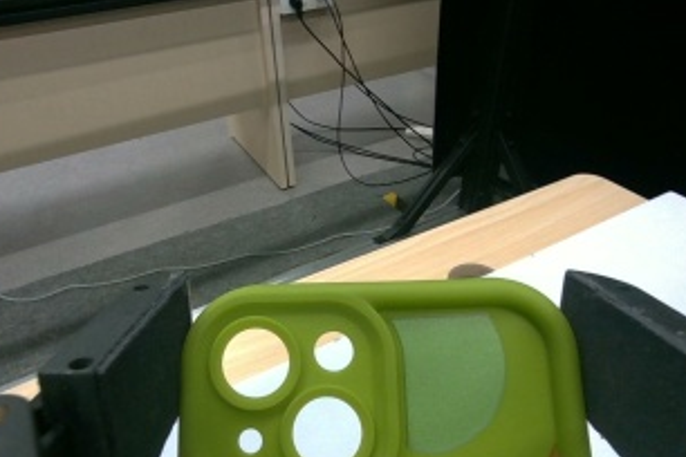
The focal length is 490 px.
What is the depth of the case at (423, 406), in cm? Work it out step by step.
True size ~ 7.0 cm
Edge pixels: (182, 406), (581, 406)
Apparent size = 581 - 182 = 399 px
Distance = focal length * true size / apparent size = 490 * 7.0 / 399 = 8.6 cm
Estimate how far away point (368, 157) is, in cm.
197.2
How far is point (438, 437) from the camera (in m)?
0.084
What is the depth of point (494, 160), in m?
1.465
